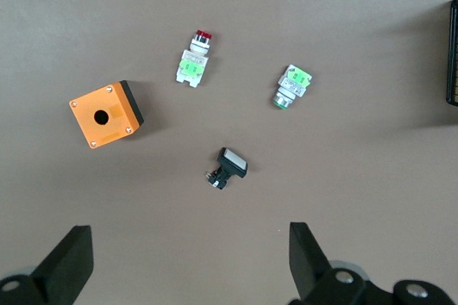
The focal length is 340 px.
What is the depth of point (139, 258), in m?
0.593
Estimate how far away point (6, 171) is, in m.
0.569
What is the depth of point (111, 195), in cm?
57.0
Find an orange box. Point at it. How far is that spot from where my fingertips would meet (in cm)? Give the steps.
Where the fingertips would meet: at (193, 231), depth ≈ 16.4 cm
Orange box: at (109, 116), depth ≈ 47.5 cm
Ahead = object depth − fingertip depth = 47.5 − 16.4 = 31.1 cm
Right of the fingertips ≈ -13.9 cm
Down from the fingertips ≈ -4.6 cm
Straight-line distance = √(ahead² + right² + down²) = √(31.1² + (-13.9)² + (-4.6)²) = 34.4 cm
